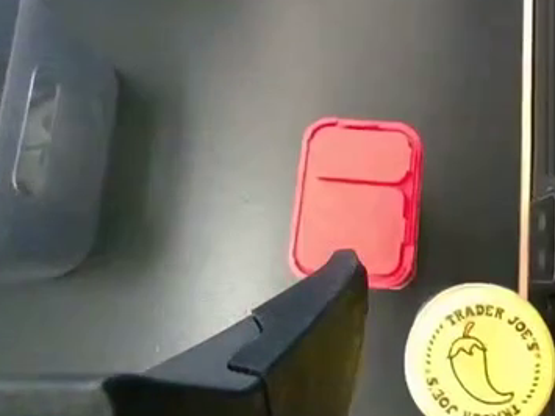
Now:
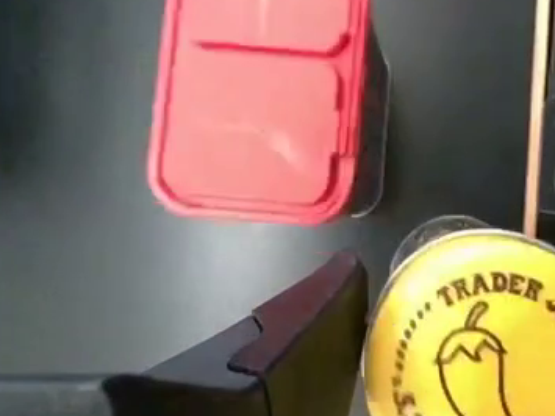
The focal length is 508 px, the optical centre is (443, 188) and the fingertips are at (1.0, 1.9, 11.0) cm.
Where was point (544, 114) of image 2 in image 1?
[530, 211]
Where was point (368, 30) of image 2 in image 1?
[420, 168]
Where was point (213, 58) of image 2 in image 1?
[329, 187]
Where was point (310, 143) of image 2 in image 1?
[388, 236]
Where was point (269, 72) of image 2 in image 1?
[363, 195]
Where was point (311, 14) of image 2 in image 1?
[388, 161]
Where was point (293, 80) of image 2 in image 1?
[377, 199]
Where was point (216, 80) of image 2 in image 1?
[331, 200]
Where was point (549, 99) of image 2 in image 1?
[533, 200]
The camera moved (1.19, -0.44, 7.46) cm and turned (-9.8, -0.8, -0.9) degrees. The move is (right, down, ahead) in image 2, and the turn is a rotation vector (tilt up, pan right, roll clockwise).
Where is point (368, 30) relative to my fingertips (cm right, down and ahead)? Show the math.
In image 1: (420, 168)
Lens distortion: small
Without the rotation = (420, 168) rotated by (9.8, 0.8, 0.9) degrees = (428, 79)
Disparity in x = 428 - 368 = 60 px
Pixels from centre = 428 - 443 = -15 px
Depth = (focal length * move right - pixels from centre * move ahead) / disparity = (508 * 1.19 - (-15) * 7.46) / 60 = (604.52 - (-111.9)) / 60 = 716.42 / 60 = 11.9 cm
Right of the camera = (x - centre x) * depth / focal length = (368 - 443) * 11.9 / 508 = -1.8 cm
Down from the camera = (y - centre y) * depth / focal length = (30 - 188) * 11.9 / 508 = -3.7 cm
Offset = (right, down, depth) - fingertips = (-1.8, -3.7, 11.9) - (1.0, 1.9, 11.0) = (-2.8, -5.6, 0.9) cm
Between the fingers? no
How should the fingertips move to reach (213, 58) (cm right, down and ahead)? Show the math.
In image 1: (329, 187)
Lens distortion: small
Without the rotation = (329, 187) rotated by (9.8, 0.8, 0.9) degrees = (335, 98)
Disparity in x = 335 - 213 = 122 px
Pixels from centre = 335 - 443 = -108 px
Depth = (focal length * move right - pixels from centre * move ahead) / disparity = (508 * 1.19 - (-108) * 7.46) / 122 = (604.52 - (-805.68)) / 122 = 1410.2 / 122 = 11.6 cm
Right of the camera = (x - centre x) * depth / focal length = (213 - 443) * 11.6 / 508 = -5.3 cm
Down from the camera = (y - centre y) * depth / focal length = (58 - 188) * 11.6 / 508 = -3.0 cm
Offset = (right, down, depth) - fingertips = (-5.3, -3.0, 11.6) - (1.0, 1.9, 11.0) = (-6.3, -4.9, 0.6) cm
Between the fingers? no
